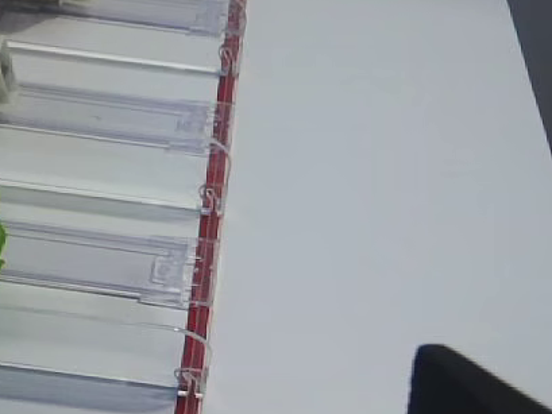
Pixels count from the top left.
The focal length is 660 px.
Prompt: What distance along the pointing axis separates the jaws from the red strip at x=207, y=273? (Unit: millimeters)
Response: Roughly 202 mm.

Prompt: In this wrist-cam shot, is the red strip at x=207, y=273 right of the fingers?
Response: Yes.

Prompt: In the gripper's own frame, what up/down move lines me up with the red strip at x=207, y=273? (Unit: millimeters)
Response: 73 mm down.

